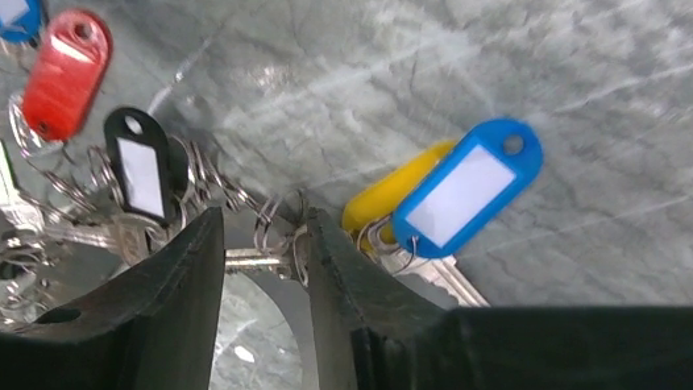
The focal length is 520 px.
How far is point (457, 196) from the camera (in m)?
0.146
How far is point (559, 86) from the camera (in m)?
0.136
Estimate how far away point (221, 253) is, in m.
0.161
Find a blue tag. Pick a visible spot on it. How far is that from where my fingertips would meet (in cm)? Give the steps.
Where the fingertips would meet: pixel (262, 220), depth ≈ 14.9 cm
Blue tag: pixel (498, 158), depth ≈ 14.1 cm
Ahead = object depth − fingertip depth = 14.1 − 14.9 = -0.8 cm
Right of the fingertips ≈ 6.5 cm
Down from the fingertips ≈ -1.8 cm
Total distance = √(ahead² + right² + down²) = √((-0.8)² + 6.5² + (-1.8)²) = 6.8 cm
